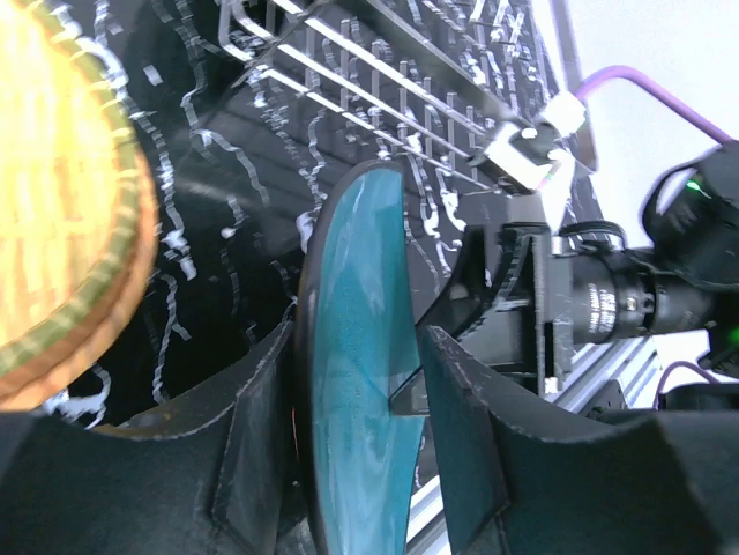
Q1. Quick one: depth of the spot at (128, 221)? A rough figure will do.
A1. 8 inches

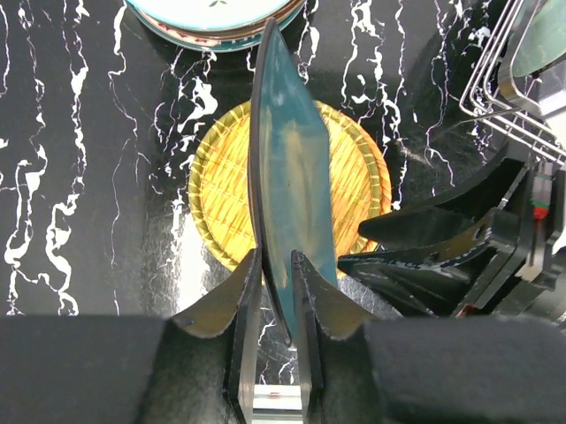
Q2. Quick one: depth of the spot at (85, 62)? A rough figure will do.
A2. 13 inches

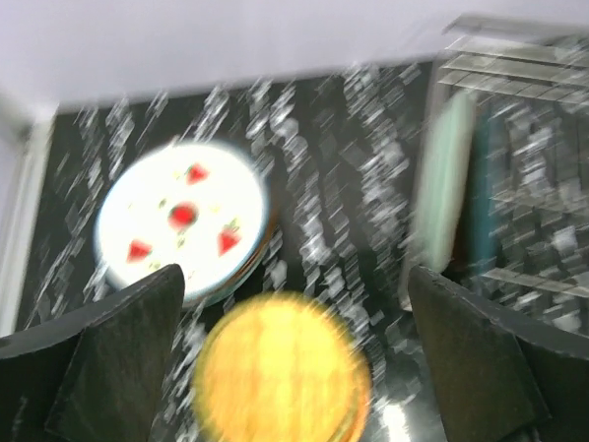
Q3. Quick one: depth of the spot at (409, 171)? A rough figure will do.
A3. 22 inches

